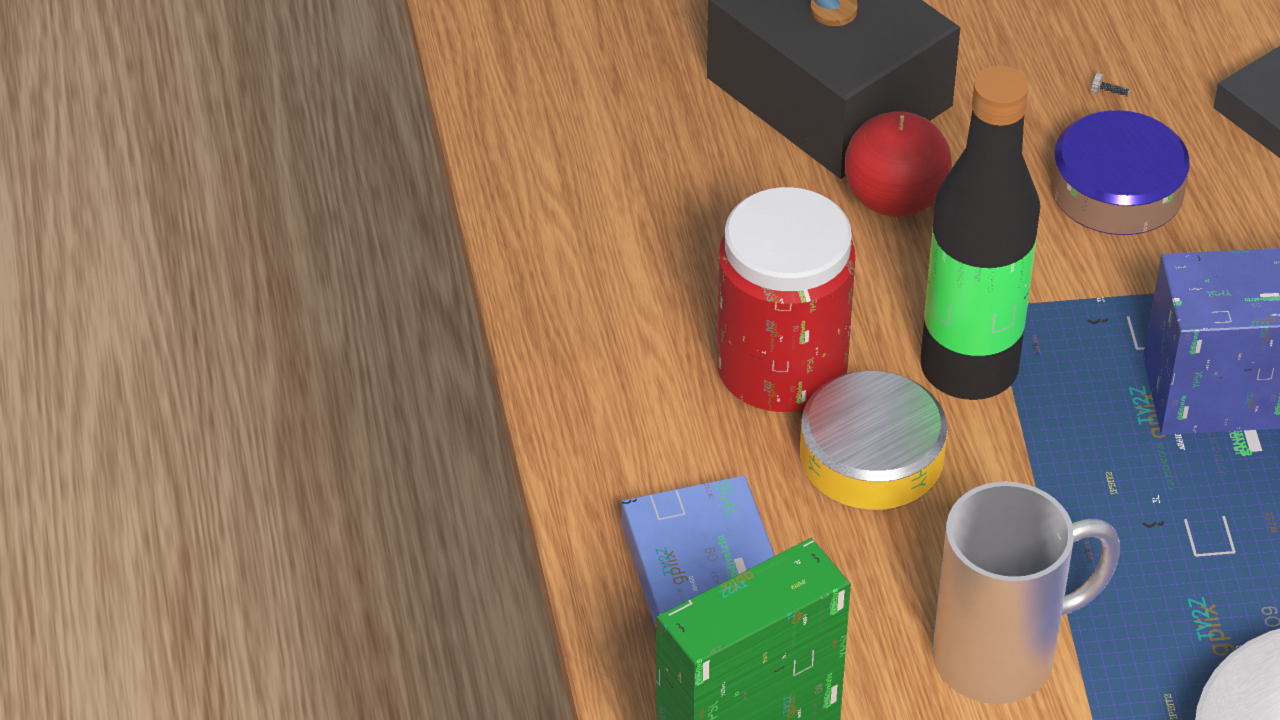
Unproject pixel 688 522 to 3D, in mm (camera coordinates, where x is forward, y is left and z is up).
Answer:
(1757, -28, -93)

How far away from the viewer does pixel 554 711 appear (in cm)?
272.7

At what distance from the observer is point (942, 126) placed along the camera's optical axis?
6.588ft

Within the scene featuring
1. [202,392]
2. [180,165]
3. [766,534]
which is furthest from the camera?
[180,165]

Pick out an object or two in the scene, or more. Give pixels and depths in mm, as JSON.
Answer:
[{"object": "mug", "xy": [1009, 614], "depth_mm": 1641}, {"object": "box", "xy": [693, 539], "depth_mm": 1749}]

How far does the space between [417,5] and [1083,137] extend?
18.28 inches

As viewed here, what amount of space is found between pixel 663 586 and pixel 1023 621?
20.8 cm

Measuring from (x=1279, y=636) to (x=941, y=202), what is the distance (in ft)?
1.02

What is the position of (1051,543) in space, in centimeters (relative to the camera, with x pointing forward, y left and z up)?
(167.6, -22.4, -10.0)

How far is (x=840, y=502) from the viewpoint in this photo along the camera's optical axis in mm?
1792

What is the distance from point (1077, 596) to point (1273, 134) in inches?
16.46

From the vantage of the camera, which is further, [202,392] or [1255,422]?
[202,392]

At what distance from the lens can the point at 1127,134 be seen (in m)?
1.95

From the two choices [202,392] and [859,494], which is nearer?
[859,494]

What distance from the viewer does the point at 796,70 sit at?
76.67 inches

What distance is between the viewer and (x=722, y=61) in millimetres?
2011

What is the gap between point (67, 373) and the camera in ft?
9.83

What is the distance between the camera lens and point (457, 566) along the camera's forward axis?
2.84m
